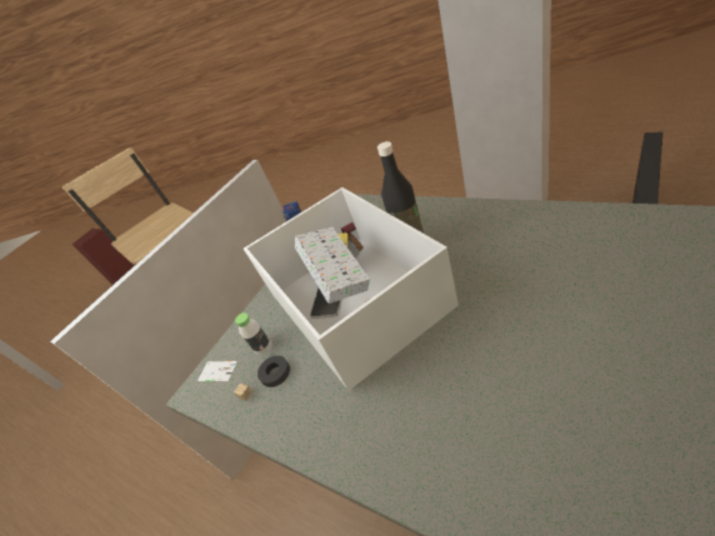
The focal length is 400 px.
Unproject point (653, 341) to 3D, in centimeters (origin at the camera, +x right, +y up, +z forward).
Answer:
(51.3, -12.8, 69.6)

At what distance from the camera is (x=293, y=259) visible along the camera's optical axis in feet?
3.531

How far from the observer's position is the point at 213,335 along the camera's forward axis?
1420 millimetres

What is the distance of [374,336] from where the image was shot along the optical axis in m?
0.777

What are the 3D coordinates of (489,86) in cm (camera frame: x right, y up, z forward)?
(59.6, 82.1, 184.9)

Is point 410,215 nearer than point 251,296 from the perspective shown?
Yes

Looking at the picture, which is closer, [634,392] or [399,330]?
[634,392]

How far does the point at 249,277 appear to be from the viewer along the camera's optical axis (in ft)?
5.019

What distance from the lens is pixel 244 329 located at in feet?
2.950

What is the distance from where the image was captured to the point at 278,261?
105.5 centimetres

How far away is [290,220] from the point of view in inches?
40.33

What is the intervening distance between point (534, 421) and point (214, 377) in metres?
0.686

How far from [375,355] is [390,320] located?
81 millimetres

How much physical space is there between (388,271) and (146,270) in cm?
71.4

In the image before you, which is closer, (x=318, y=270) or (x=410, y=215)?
(x=318, y=270)

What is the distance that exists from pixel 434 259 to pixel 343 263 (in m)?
0.197

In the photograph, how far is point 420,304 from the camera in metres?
0.810

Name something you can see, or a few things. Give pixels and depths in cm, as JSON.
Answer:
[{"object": "bottle", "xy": [253, 334], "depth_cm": 90.7}, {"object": "card", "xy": [218, 371], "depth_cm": 95.3}, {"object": "box", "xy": [331, 264], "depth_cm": 85.2}]
